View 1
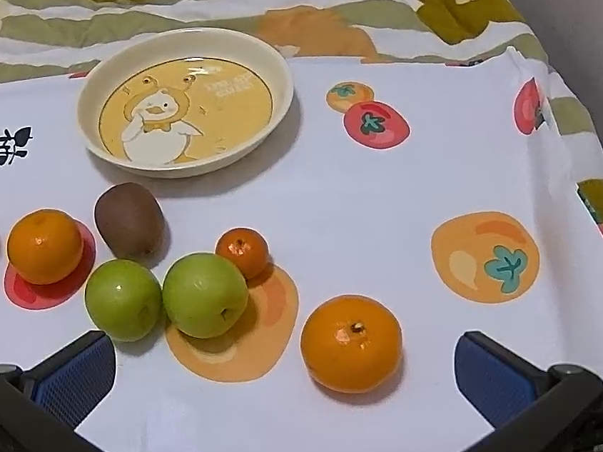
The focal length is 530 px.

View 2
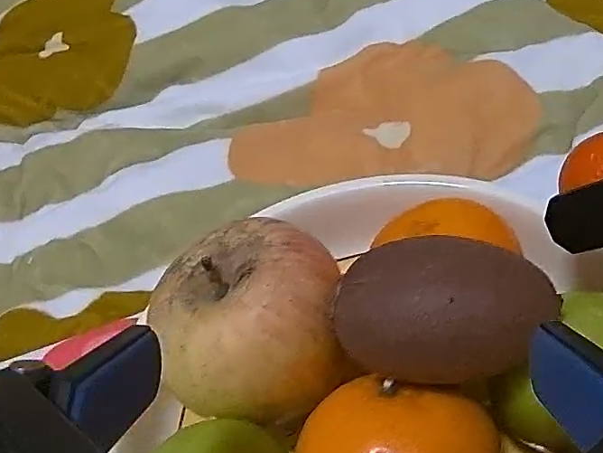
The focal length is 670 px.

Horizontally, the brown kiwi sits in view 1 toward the left.
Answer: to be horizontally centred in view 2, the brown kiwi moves left.
